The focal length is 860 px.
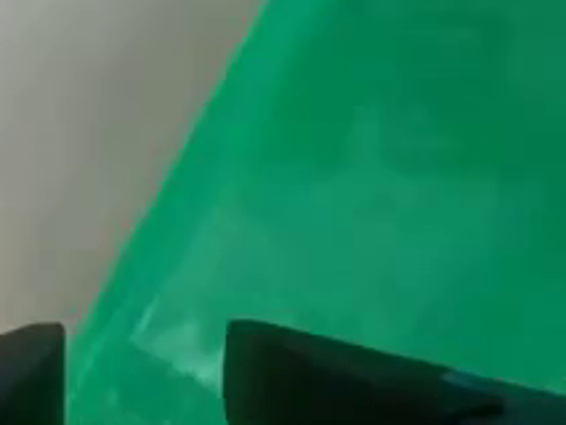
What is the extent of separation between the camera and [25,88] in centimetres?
17.1

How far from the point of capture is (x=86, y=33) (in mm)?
168

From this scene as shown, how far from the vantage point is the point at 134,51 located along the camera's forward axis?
169 millimetres

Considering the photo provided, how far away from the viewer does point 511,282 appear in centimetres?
18.3

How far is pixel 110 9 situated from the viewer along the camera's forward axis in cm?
16.7

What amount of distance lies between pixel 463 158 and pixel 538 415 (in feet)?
0.371

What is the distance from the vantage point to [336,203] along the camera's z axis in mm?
175

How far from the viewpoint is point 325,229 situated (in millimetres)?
176

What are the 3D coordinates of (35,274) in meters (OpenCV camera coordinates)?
(-0.054, 0.014, 0.184)

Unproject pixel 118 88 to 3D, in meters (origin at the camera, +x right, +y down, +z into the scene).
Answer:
(-0.033, -0.025, 0.172)

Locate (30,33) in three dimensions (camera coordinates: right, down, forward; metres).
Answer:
(-0.050, -0.036, 0.168)

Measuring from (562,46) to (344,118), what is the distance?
0.039 meters

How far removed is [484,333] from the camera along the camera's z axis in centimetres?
18.5

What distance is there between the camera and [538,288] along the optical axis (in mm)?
184
